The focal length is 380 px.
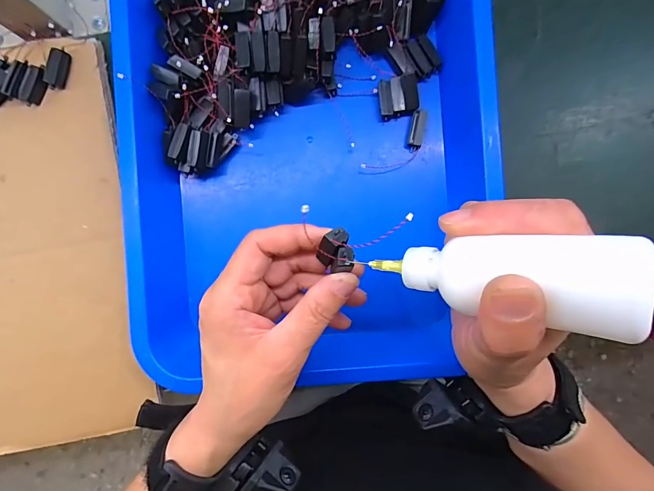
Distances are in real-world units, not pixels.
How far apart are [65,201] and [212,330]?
196mm

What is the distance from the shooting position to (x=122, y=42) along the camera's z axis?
273 millimetres

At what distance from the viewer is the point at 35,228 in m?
0.31

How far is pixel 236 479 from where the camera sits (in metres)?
0.25

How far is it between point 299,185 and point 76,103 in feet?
0.63

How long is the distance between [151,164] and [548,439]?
33.1cm

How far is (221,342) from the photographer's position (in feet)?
0.68

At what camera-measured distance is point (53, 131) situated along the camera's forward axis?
0.31m

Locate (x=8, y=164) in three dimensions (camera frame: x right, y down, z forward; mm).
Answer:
(-255, -65, 303)

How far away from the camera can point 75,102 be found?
30.7 centimetres

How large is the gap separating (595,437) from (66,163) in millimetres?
446

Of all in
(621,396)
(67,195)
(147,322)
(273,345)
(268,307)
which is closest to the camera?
(273,345)

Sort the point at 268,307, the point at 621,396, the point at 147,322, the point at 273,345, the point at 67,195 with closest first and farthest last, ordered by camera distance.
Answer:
the point at 273,345 < the point at 268,307 < the point at 147,322 < the point at 67,195 < the point at 621,396

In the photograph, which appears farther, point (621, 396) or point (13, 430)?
point (621, 396)

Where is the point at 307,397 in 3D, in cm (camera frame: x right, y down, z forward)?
(-2.3, 17.8, 44.5)

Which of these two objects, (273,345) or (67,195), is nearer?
(273,345)

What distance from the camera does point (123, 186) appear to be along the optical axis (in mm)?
273

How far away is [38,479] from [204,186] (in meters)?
1.19

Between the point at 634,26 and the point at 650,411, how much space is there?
1.11m

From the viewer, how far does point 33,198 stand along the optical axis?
305 mm

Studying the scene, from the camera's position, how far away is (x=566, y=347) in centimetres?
105.2

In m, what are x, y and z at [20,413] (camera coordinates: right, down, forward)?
(-0.240, 0.131, 0.297)

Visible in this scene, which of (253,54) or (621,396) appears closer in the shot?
(253,54)
